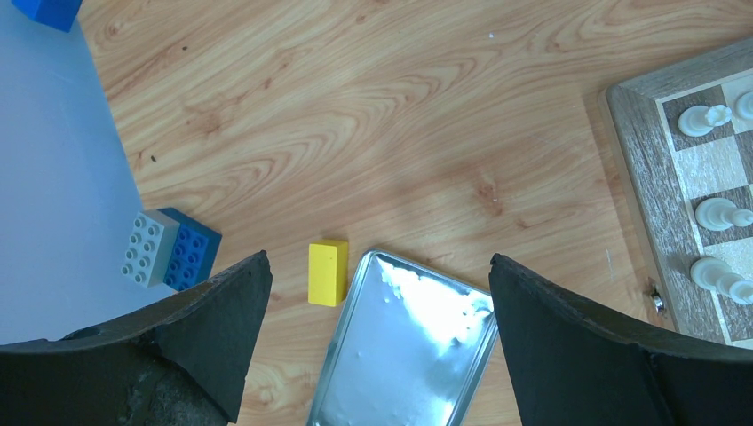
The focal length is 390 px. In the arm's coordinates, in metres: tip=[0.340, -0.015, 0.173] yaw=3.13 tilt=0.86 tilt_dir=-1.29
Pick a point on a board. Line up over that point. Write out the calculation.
Board: pixel (681, 169)
Going straight down, the gripper lands at: (444, 225)
Gap right in the picture ~ 0.148 m
Gap up in the picture ~ 0.043 m
Picture right, in the arm's axes = (cos(yaw), sin(yaw)) = (cos(3.13), sin(3.13)) = (-1.000, 0.012)
Picture up, in the arm's axes = (-sin(yaw), cos(yaw)) = (-0.012, -1.000)
Move = gap right * picture right + gap up * picture up = 0.148 * (-1.000, 0.012) + 0.043 * (-0.012, -1.000) = (-0.149, -0.041) m
Target = tip + move = (0.340, -0.015) + (-0.149, -0.041) = (0.191, -0.056) m
Distance to move = sqrt((-0.149)**2 + (-0.041)**2) = 0.155 m
Lined up already (within 0.02 m)? 0.155 >= 0.02, so no
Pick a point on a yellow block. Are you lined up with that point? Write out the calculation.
Yellow block: pixel (328, 250)
Going straight down, the gripper lands at: (444, 225)
Gap right in the picture ~ -0.088 m
Gap up in the picture ~ -0.022 m
Picture right, in the arm's axes = (cos(yaw), sin(yaw)) = (cos(3.13), sin(3.13)) = (-1.000, 0.012)
Picture up, in the arm's axes = (-sin(yaw), cos(yaw)) = (-0.012, -1.000)
Move = gap right * picture right + gap up * picture up = -0.088 * (-1.000, 0.012) + (-0.022) * (-0.012, -1.000) = (0.088, 0.021) m
Target = tip + move = (0.340, -0.015) + (0.088, 0.021) = (0.428, 0.006) m
Distance to move = sqrt(0.088**2 + 0.021**2) = 0.090 m
Lined up (within 0.02 m)? 0.090 >= 0.02, so no
